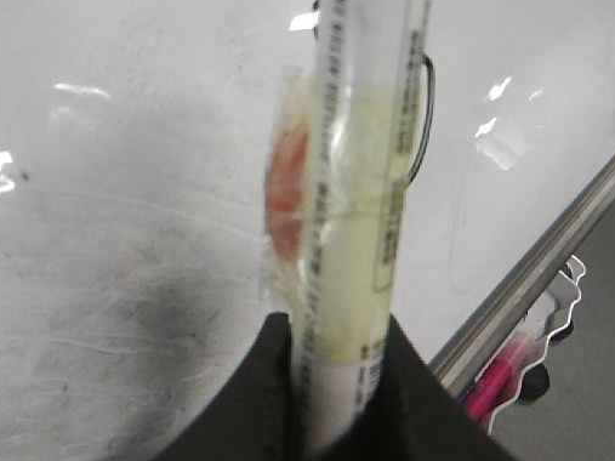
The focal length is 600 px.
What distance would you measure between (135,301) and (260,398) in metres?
0.07

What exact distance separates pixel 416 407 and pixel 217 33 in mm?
112

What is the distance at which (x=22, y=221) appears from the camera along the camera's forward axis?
13.0 centimetres

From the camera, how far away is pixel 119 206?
14.3 cm

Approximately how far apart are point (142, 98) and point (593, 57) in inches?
9.91

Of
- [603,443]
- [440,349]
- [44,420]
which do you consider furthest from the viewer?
[603,443]

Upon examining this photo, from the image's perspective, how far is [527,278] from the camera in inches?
10.40

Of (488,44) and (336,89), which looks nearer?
(336,89)

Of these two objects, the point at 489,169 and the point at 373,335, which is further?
the point at 489,169

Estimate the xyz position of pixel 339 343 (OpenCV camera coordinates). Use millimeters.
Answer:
(5, 17, 93)

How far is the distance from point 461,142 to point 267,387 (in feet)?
0.55

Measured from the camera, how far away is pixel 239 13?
15.8 cm

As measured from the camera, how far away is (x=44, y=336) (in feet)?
0.45

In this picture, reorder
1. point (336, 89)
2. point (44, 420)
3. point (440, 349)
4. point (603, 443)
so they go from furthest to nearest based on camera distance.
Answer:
point (603, 443) → point (440, 349) → point (44, 420) → point (336, 89)

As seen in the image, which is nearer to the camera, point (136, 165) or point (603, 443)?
point (136, 165)

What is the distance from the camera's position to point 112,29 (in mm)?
137

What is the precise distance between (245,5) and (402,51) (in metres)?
0.09

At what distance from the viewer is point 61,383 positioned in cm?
13.9

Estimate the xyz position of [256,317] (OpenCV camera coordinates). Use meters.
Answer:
(-0.014, 0.025, 0.173)

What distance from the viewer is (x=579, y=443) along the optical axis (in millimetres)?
1262

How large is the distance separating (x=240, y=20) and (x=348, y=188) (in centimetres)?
9.3

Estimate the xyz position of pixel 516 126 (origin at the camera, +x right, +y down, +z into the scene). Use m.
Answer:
(0.091, -0.045, 0.256)

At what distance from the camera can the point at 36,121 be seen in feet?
0.42
